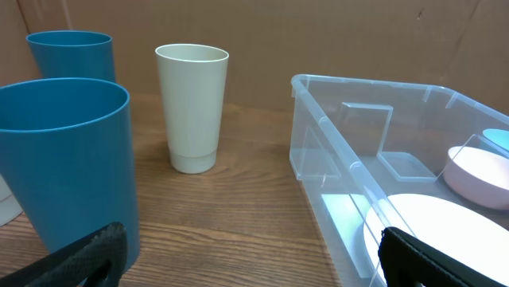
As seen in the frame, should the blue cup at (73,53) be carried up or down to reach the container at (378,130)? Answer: down
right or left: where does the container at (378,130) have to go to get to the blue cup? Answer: left
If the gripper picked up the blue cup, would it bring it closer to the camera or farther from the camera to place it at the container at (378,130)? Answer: farther
